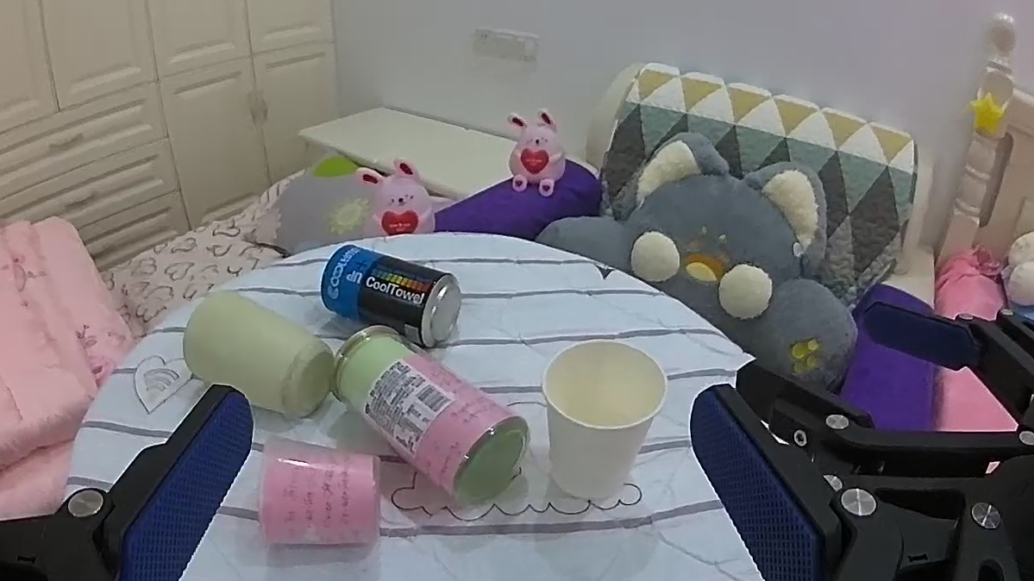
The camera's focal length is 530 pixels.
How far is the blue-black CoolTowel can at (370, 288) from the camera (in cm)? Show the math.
Physical size: about 12.1 cm
Opposite edges: (323, 273), (457, 317)
Size in the image = sqrt((457 - 323)^2 + (317 - 273)^2) = 141 px
Depth = focal length * physical size / size in the image = 530 * 12.1 / 141 = 45.5 cm
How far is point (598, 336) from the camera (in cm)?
44.1
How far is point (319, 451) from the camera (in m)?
0.281
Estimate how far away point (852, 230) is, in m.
0.769
